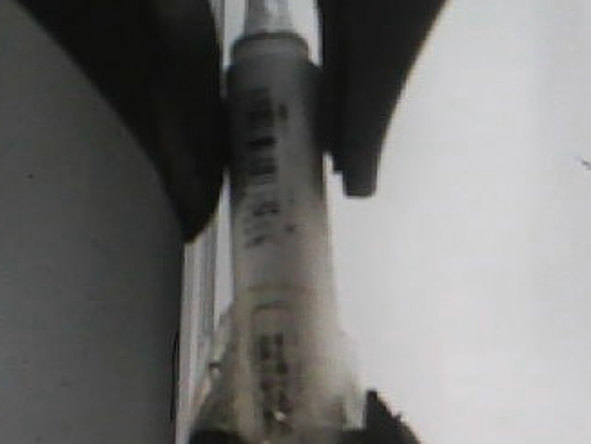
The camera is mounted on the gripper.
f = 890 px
Input: What's the depth to the spot at pixel (x=450, y=176), in centimetres? Answer in JSON.
Output: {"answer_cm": 34.0}
Input: What's the depth to the spot at pixel (x=450, y=58), in centimetres? Answer in JSON.
Output: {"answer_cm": 34.8}
Input: What's the depth to the spot at pixel (x=49, y=169), in centimetres? Answer in JSON.
Output: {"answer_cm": 102.8}
Input: What's the depth to the spot at pixel (x=35, y=437), in centimetres? Answer in JSON.
Output: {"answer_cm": 98.2}
Input: What's the depth to the spot at pixel (x=535, y=153), in centimetres? Answer in JSON.
Output: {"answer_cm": 32.3}
Input: What's the depth to the spot at pixel (x=562, y=84), in centimetres? Answer in JSON.
Output: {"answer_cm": 32.1}
Input: The spot at pixel (x=347, y=109) is how far from the camera, in centimetres? Answer in JSON.
Output: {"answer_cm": 11.2}
